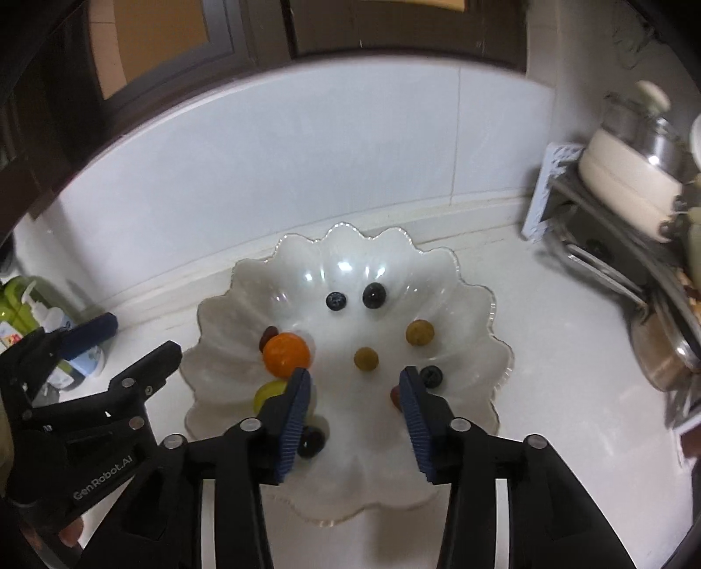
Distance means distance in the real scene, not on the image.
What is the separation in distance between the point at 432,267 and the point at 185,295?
1.071ft

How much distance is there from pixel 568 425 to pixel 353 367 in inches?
9.44

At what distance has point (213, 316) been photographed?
249 mm

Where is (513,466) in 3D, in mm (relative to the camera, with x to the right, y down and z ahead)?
(50, 52, 62)

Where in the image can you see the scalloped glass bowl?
(478, 306)

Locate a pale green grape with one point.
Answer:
[270,392]

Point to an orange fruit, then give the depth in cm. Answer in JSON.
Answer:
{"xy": [287, 355], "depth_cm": 23.8}

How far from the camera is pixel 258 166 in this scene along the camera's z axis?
0.821 ft

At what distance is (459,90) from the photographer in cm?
22.4

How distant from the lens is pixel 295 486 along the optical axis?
0.16 m

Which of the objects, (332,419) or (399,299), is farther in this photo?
(399,299)

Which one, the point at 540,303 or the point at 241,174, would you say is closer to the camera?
the point at 241,174

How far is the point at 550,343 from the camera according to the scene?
0.828ft

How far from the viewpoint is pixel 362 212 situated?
333 mm

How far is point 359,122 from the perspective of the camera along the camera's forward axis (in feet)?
0.79

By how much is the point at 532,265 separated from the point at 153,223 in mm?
511

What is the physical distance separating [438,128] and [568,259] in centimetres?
29.1

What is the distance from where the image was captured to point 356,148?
265mm

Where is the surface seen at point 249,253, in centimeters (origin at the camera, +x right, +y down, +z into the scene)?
(-13.4, -6.1, 32.6)

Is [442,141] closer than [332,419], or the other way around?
[332,419]
